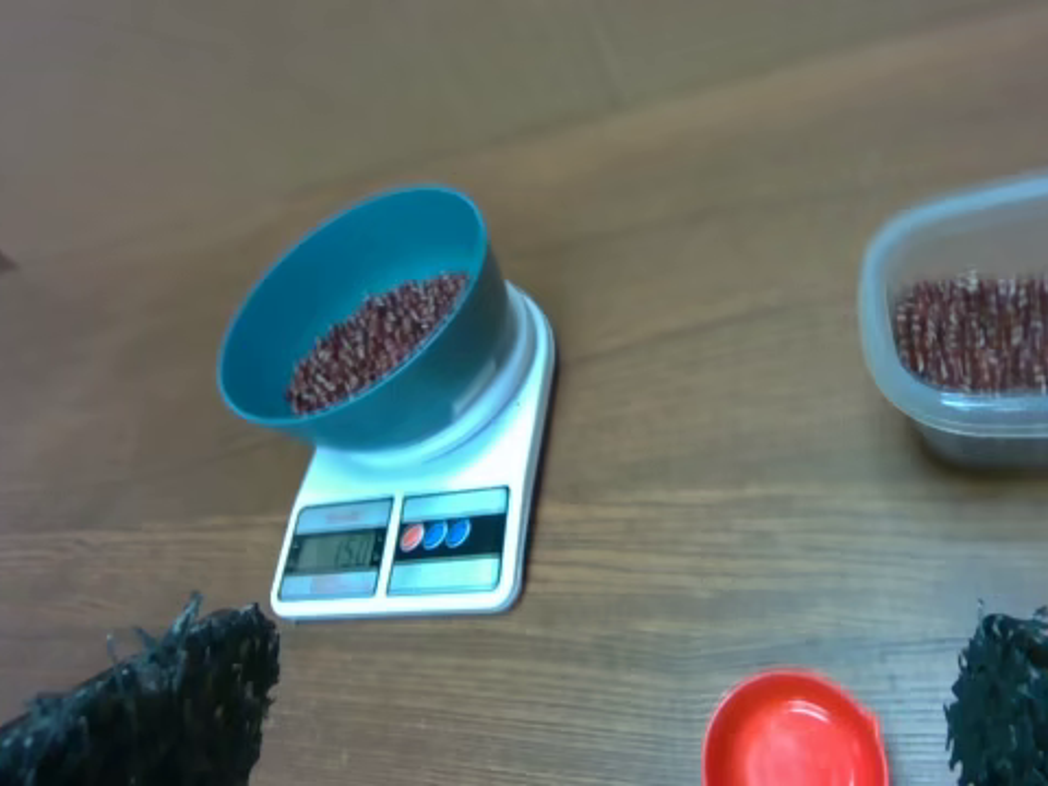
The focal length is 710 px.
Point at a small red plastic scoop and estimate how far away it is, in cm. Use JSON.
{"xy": [793, 734], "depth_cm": 26.4}
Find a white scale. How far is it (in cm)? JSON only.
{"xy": [409, 514], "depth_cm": 38.6}
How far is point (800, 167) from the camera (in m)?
0.477
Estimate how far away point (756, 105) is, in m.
0.536
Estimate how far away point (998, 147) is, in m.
0.425
